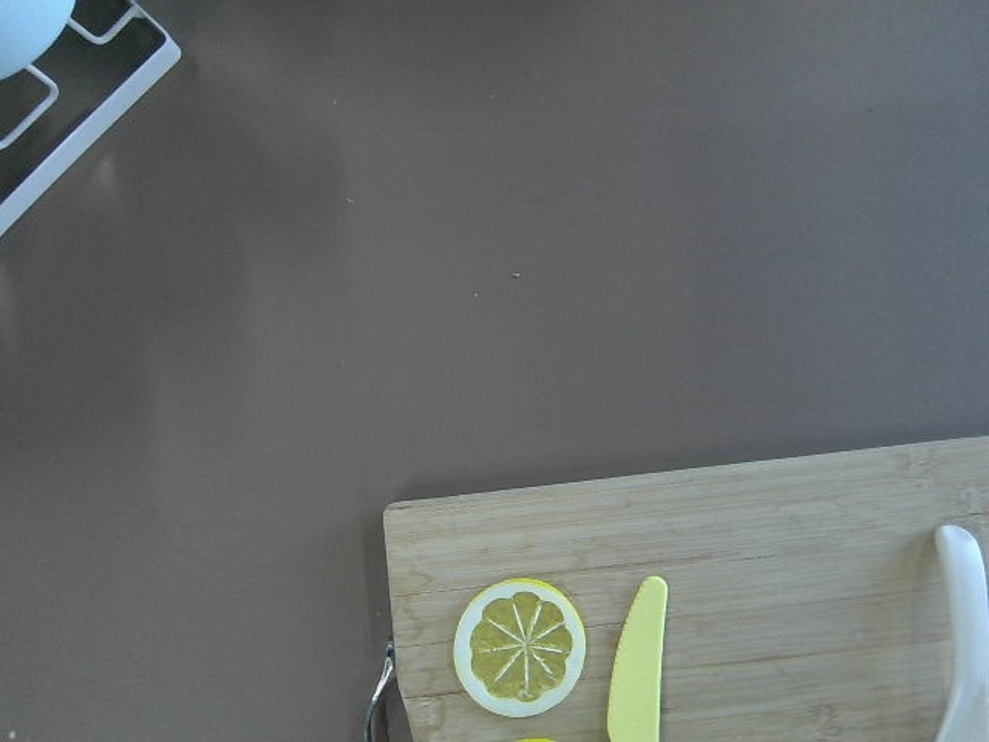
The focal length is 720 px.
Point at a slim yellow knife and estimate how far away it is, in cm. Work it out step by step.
Position in the image: (634, 699)
Edge pixels: (615, 658), (660, 660)
Size in the image = sqrt((660 - 615)^2 + (660 - 658)^2) = 45 px
Real size: about 2.0 cm
Depth = focal length * real size / size in the image = 720 * 2.0 / 45 = 32.0 cm
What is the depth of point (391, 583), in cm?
32.4
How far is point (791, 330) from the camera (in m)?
0.350
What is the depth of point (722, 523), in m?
0.326
